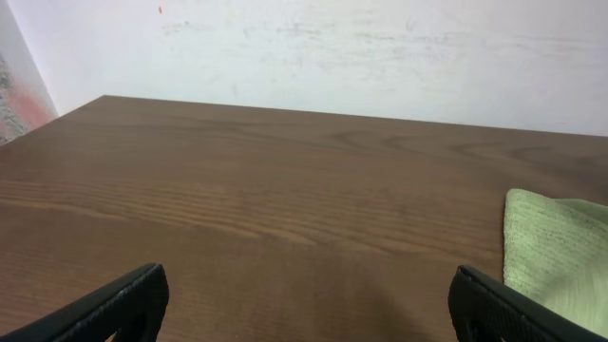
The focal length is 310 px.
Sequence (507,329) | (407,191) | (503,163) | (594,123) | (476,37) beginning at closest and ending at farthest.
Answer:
(507,329), (407,191), (503,163), (476,37), (594,123)

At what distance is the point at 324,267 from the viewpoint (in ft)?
1.000

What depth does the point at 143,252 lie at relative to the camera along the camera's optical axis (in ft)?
1.030

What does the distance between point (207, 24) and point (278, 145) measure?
0.299m

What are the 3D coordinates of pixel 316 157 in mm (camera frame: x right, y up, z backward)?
(16, 23, -480)

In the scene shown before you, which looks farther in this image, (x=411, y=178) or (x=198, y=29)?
(x=198, y=29)

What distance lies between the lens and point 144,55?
2.114 feet

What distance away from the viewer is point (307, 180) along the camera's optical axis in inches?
16.83

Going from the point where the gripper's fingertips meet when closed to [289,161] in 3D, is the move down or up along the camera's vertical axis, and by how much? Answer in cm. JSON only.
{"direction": "up", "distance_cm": 4.8}

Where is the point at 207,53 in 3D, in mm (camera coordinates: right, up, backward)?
(-201, 240, -625)

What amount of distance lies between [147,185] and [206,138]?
0.470 feet

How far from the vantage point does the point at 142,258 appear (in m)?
0.307

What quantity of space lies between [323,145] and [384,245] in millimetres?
225

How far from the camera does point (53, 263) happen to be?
299 mm

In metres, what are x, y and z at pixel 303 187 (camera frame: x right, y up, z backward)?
(-0.004, -0.021, -0.412)

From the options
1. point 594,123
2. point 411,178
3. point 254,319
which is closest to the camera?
point 254,319

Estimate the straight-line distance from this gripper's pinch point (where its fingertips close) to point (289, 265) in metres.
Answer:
0.218

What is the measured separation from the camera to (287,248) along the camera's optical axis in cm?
32.4

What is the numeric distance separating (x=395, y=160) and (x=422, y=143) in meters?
0.082

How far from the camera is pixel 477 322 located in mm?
82

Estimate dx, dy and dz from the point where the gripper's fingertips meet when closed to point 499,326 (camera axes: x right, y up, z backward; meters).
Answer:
(0.047, -0.003, 0.023)

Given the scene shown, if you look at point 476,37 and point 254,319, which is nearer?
point 254,319

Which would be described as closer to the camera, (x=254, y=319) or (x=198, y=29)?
(x=254, y=319)

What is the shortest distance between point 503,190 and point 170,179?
45.6 centimetres

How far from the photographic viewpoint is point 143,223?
13.70 inches

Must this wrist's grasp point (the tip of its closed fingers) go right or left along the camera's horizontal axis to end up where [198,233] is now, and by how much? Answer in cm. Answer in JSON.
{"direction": "left", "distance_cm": 11.8}

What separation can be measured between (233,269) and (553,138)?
60.0 cm
